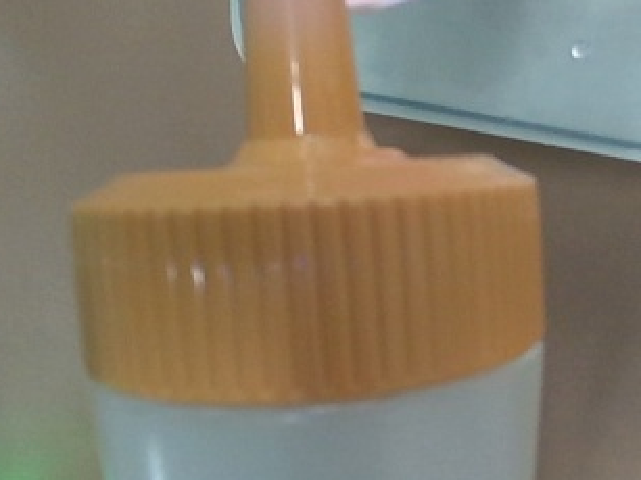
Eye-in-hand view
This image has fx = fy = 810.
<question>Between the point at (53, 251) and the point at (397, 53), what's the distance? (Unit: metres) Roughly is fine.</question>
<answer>0.21 metres</answer>
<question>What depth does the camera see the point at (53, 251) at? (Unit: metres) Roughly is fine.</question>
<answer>0.38 metres</answer>
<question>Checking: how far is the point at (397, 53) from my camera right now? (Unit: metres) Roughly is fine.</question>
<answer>0.23 metres</answer>
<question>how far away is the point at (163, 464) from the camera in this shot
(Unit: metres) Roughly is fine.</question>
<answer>0.08 metres</answer>
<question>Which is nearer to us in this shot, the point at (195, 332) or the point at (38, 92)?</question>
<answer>The point at (195, 332)</answer>
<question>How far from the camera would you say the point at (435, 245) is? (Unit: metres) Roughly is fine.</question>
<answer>0.07 metres</answer>
